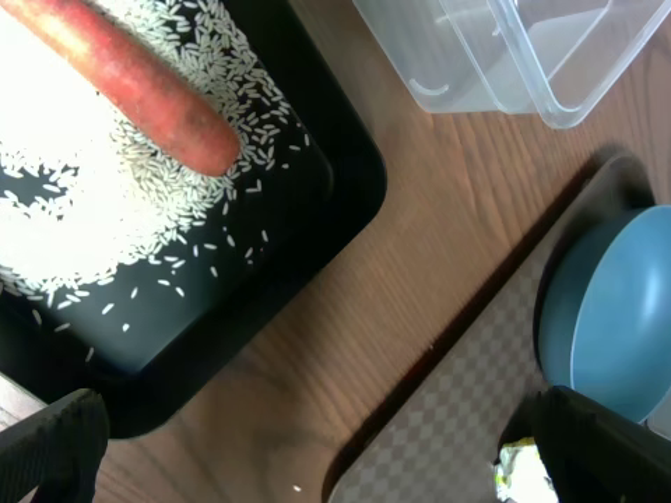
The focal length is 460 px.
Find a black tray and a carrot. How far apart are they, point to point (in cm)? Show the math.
Black tray: at (148, 375), depth ≈ 23.0 cm
Carrot: at (176, 119), depth ≈ 19.2 cm
Difference across the image ≈ 12.2 cm
Depth difference = 23.0 − 19.2 = 3.8 cm
Straight-line distance = √(difference across the image² + depth difference²) = √(12.2² + 3.8²) = 12.8 cm
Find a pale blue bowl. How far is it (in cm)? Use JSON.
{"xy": [624, 295], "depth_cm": 42.8}
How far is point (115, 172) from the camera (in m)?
0.21
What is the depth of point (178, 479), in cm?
25.7
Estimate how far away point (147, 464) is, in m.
0.25
